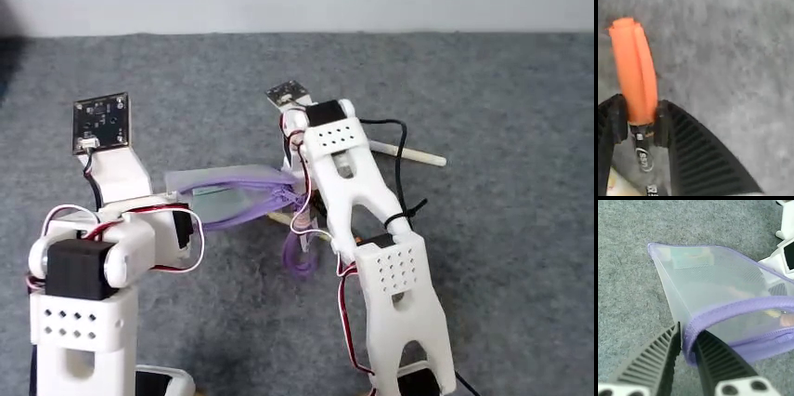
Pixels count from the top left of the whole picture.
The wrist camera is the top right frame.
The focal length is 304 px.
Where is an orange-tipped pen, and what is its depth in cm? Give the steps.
Location: (633, 59)
Edge pixels: (623, 17), (647, 124)
Span in the image = sqrt((647 - 623)**2 + (124 - 17)**2) = 110 px
Real span ~ 4.3 cm
Depth = focal length * real span / span in the image = 304 * 4.3 / 110 = 11.9 cm
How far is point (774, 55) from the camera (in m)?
0.126
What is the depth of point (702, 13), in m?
0.119
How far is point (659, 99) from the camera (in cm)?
13.4
